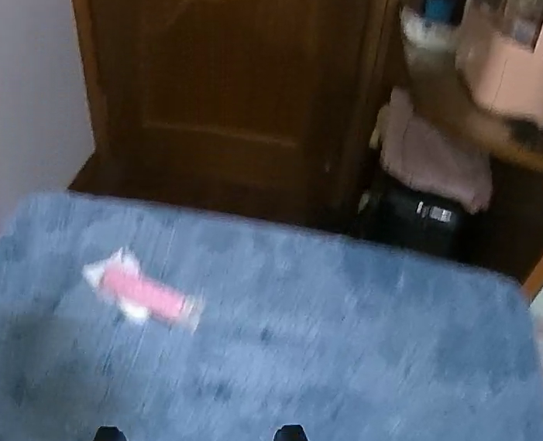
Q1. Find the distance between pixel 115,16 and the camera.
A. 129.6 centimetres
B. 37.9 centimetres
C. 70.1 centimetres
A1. A.

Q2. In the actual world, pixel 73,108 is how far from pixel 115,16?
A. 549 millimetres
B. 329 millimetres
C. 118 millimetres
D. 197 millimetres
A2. B.

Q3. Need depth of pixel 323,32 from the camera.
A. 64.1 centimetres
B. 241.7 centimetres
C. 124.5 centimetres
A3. C.

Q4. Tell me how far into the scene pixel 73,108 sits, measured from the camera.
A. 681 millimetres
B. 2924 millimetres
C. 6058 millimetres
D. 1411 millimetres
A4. D.

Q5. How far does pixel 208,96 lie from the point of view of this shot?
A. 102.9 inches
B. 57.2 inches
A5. B.

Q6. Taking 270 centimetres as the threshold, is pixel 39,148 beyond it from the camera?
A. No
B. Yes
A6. A.

